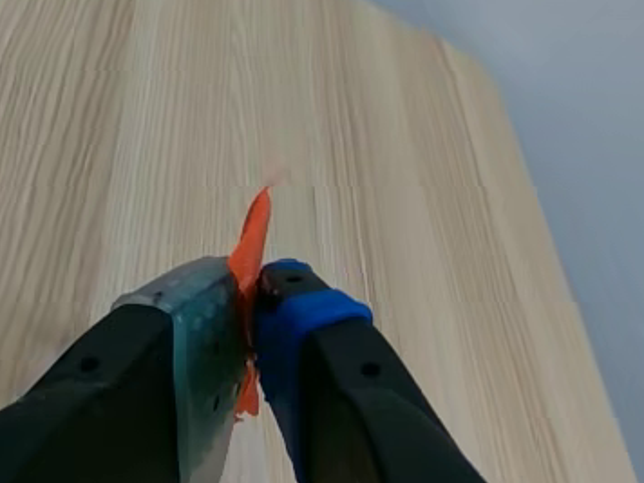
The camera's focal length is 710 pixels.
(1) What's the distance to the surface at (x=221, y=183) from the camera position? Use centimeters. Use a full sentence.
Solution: The surface at (x=221, y=183) is at a depth of 45.9 cm.
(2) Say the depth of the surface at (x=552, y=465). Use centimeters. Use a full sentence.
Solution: Relative to the camera, the surface at (x=552, y=465) sits at a depth of 47.0 cm.
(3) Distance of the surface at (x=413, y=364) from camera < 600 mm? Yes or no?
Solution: Yes.
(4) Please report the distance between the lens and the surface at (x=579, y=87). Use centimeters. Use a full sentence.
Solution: From where the picture was taken, the surface at (x=579, y=87) is about 78.1 cm away.
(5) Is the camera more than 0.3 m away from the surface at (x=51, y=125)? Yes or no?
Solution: Yes.
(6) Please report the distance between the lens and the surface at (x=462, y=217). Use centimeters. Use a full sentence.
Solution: The surface at (x=462, y=217) lies at roughly 59.1 cm from the camera.
